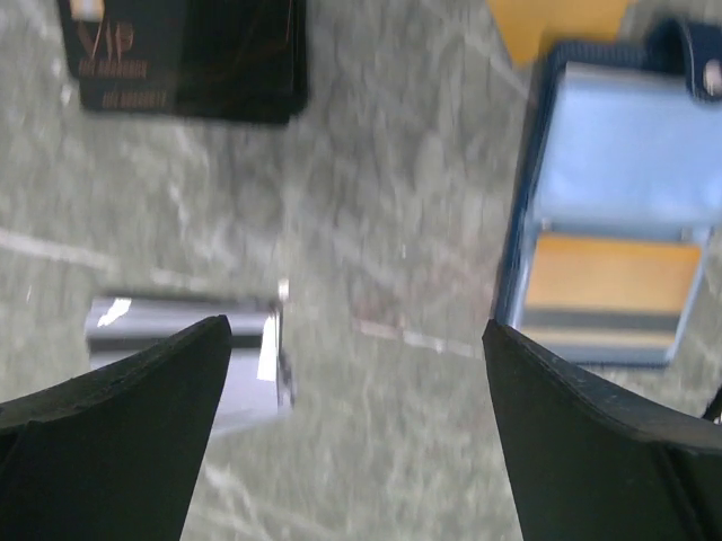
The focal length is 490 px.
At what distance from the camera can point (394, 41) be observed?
0.660 ft

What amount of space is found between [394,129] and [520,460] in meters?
0.149

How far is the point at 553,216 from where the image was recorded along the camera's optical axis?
0.220 metres

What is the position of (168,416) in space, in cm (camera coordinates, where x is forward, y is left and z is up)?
(10.6, 4.2, -3.2)

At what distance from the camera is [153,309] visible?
0.227m

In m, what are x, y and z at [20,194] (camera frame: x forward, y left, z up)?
(0.215, 0.148, 0.033)

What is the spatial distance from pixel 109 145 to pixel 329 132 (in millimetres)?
94

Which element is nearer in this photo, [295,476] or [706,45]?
[706,45]

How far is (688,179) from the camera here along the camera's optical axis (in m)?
0.214

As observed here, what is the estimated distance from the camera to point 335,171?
21.9 centimetres

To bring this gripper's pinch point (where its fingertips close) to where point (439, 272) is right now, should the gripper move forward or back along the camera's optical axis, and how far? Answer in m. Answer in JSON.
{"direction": "forward", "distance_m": 0.089}

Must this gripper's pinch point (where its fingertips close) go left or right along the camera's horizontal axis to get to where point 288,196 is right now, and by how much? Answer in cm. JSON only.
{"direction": "left", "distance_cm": 3.1}

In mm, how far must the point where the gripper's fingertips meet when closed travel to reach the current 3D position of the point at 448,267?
101

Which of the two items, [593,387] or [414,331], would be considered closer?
[593,387]

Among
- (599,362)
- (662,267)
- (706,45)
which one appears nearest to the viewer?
(706,45)

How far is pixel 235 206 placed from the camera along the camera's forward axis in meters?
0.222

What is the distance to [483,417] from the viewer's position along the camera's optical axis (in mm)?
271

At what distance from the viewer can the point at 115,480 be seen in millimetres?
86

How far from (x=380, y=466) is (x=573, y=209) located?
0.574ft

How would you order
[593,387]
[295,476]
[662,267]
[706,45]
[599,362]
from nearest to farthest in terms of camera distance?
1. [593,387]
2. [706,45]
3. [662,267]
4. [599,362]
5. [295,476]

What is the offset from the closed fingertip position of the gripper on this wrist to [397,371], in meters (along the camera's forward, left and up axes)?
(0.107, -0.021, -0.035)

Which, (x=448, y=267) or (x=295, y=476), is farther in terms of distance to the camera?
(x=295, y=476)

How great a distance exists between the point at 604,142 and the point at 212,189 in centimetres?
17.2

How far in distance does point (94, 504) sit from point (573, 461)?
8.0cm

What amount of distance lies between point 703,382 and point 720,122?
0.151m

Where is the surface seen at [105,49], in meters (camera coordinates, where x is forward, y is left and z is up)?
(0.188, 0.098, 0.085)

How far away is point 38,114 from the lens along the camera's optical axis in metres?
0.204
